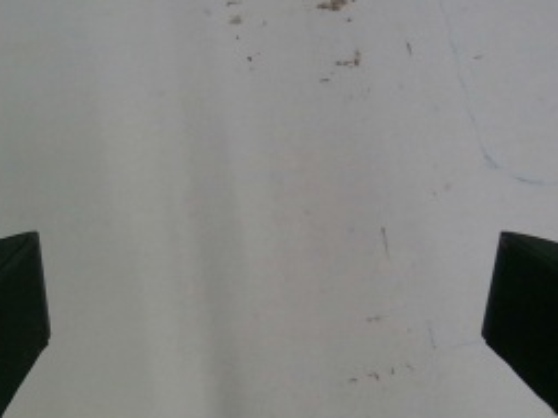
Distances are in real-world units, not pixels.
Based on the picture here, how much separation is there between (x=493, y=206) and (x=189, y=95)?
0.168 meters

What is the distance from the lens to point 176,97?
0.242m

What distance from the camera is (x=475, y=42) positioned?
0.276 meters

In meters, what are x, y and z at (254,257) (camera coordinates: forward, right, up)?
(0.236, -0.013, -0.024)

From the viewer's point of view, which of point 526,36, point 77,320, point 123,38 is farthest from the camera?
point 526,36

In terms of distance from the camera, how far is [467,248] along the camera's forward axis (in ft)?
0.838

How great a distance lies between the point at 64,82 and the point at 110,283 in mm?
105

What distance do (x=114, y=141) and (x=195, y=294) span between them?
87 mm

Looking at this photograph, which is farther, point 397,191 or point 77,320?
point 397,191

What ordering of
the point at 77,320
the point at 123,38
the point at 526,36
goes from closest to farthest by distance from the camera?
the point at 77,320
the point at 123,38
the point at 526,36

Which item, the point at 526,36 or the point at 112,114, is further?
the point at 526,36

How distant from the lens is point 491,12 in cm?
28.0

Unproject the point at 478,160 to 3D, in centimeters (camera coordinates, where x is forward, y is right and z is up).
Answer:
(26.4, 10.3, 2.5)

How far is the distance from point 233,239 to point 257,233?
0.012m

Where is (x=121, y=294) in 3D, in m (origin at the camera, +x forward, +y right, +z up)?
(0.221, -0.076, -0.041)

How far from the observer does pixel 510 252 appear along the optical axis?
9.5cm

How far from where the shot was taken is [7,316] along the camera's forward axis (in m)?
0.075

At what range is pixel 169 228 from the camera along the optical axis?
231 mm

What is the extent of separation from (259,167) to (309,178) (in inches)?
1.04

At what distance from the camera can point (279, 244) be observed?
23.9 centimetres

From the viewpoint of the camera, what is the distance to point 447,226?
0.838 ft

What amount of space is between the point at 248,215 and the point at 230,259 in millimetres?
24

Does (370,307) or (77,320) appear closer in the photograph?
(77,320)
